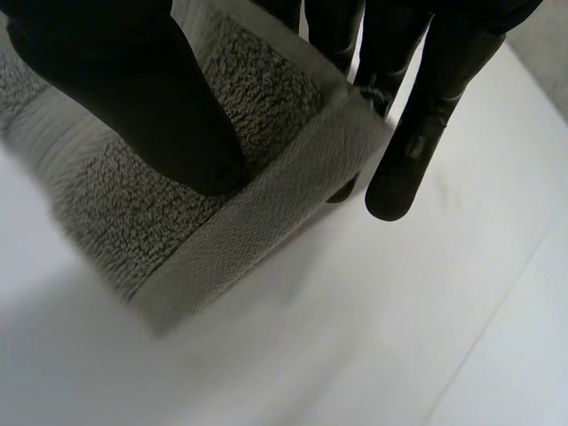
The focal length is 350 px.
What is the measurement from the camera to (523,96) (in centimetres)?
48.0

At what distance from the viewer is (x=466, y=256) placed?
11.68 inches

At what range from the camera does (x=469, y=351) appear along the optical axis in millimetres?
266

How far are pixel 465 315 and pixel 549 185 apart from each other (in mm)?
253

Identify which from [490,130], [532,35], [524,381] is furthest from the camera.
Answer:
[532,35]

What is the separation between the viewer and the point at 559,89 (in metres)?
0.543

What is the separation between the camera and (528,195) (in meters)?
0.382

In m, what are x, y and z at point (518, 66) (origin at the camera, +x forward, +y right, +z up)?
(0.515, 0.354, 0.214)

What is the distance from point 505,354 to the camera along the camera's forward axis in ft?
0.922

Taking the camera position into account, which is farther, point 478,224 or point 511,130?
point 511,130

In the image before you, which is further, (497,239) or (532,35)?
(532,35)

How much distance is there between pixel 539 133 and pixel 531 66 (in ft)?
0.519

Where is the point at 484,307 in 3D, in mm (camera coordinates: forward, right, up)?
(286, 167, -80)

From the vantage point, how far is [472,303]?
28.1 cm

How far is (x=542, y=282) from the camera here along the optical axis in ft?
1.093

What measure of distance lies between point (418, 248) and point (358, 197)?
0.216 feet

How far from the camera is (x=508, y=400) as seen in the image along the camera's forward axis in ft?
0.886

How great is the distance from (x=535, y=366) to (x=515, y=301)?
0.053 meters

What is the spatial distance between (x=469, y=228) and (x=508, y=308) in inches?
2.92

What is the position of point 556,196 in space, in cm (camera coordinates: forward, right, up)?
(41.4, 33.0, 1.6)

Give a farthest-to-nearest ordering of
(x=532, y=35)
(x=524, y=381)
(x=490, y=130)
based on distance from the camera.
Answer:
(x=532, y=35) → (x=490, y=130) → (x=524, y=381)

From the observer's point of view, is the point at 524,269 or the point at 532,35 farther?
the point at 532,35

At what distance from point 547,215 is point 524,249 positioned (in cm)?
8.2
